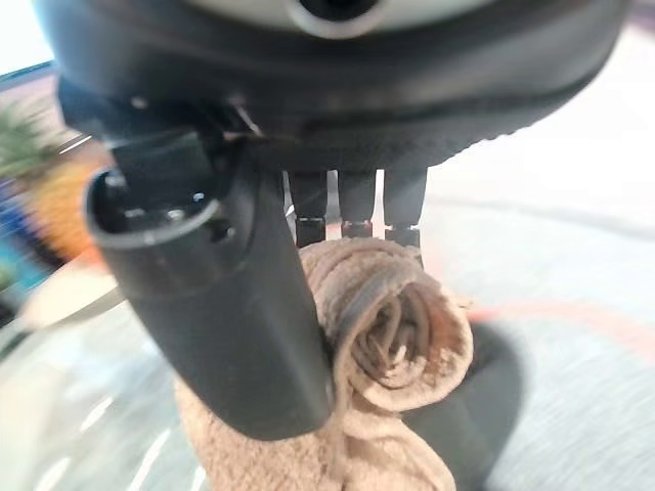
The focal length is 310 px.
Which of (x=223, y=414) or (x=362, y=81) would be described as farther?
(x=223, y=414)

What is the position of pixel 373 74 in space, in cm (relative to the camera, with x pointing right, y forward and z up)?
(0.7, 4.7, 2.7)

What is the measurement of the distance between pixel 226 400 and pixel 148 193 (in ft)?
0.17

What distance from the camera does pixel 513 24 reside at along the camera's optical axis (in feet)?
0.14

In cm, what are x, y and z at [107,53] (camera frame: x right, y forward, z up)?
(-3.1, 4.4, 2.8)

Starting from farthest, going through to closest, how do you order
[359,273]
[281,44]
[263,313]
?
[359,273]
[263,313]
[281,44]

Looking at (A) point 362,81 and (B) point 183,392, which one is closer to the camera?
(A) point 362,81

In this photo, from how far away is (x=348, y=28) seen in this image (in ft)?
0.14

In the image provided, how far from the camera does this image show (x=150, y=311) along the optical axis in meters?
0.06

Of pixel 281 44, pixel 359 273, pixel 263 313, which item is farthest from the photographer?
pixel 359 273

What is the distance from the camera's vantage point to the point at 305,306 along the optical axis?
7.6cm

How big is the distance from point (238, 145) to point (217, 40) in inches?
0.69

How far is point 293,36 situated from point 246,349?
59 millimetres

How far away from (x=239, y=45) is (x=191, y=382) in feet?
0.23

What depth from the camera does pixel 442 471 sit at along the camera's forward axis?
0.10 m

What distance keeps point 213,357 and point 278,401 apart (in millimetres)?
22

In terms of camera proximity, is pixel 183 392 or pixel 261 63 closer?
pixel 261 63

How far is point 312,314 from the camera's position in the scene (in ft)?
0.26

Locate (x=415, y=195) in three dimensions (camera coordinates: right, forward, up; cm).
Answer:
(3.4, 11.9, 2.2)

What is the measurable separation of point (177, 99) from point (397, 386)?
0.09m

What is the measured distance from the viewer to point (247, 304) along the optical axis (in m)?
0.06

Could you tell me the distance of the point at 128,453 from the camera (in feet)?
0.69

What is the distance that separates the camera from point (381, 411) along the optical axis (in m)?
0.09
